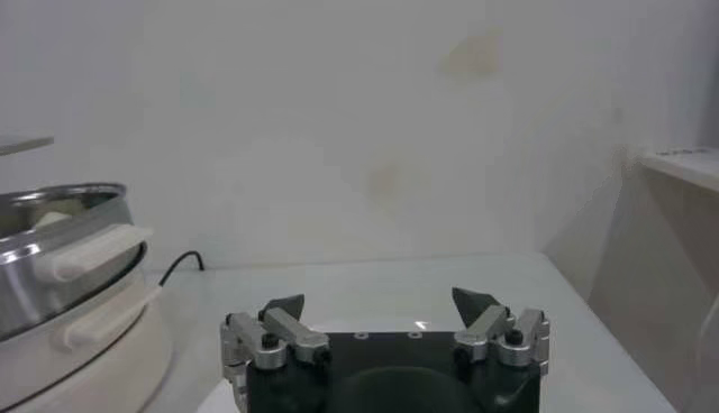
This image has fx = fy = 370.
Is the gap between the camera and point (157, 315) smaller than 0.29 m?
No
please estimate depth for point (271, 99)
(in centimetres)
57.9 cm
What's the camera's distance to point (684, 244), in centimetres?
55.8 cm
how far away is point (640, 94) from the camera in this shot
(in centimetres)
52.8 cm
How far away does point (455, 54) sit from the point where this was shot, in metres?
0.533 m
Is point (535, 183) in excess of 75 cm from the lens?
No
